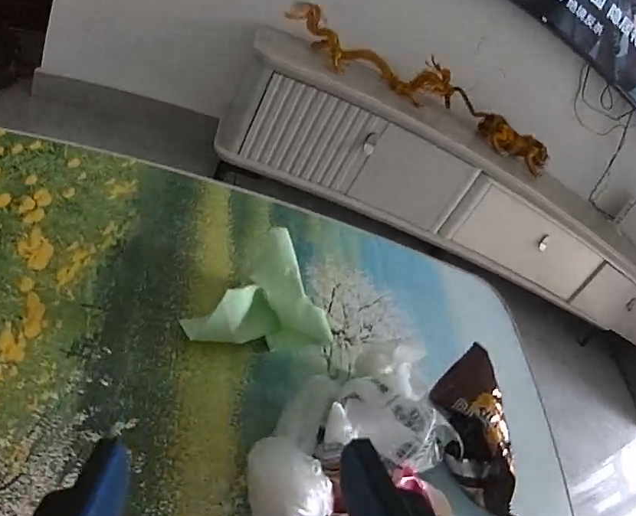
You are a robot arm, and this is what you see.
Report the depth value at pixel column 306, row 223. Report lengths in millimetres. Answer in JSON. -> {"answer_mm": 380}
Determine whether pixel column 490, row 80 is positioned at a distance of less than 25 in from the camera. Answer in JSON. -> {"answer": false}
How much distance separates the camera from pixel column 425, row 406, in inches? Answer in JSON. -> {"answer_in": 8}
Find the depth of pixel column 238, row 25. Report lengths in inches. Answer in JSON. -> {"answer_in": 45}
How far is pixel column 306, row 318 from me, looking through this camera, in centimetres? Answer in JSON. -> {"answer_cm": 24}
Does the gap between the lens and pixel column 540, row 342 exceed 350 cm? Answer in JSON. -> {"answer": false}
